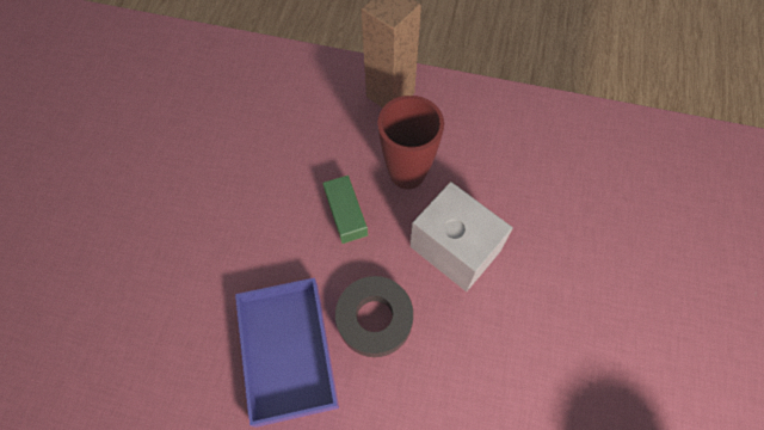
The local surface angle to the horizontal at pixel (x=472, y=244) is 0 degrees.
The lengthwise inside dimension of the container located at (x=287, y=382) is 10 centimeters.
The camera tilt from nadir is 24 degrees.
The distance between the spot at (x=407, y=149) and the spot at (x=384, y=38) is 11 centimeters.
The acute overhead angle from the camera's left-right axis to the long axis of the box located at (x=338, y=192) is 71 degrees.
